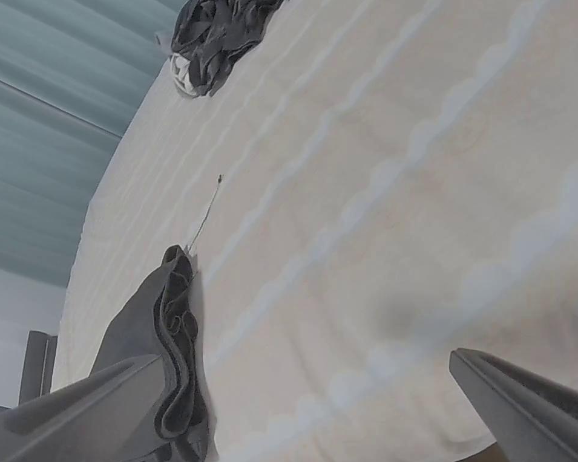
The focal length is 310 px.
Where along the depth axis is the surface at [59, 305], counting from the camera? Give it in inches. 91.5 inches
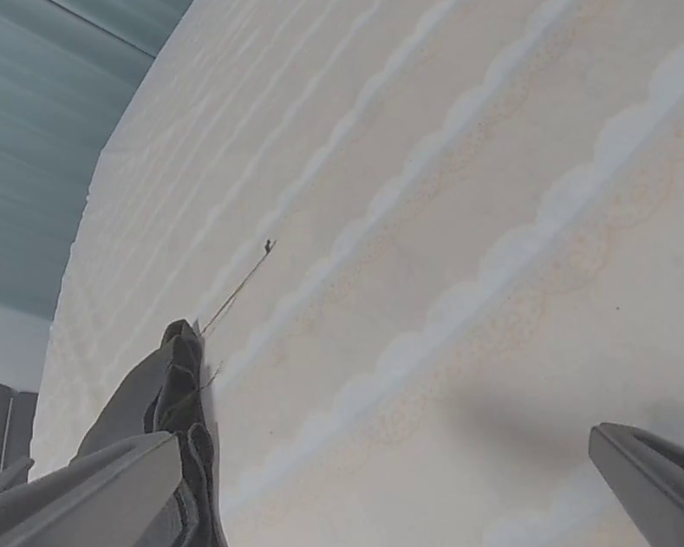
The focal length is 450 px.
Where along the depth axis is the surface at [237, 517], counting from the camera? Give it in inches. 9.0 inches
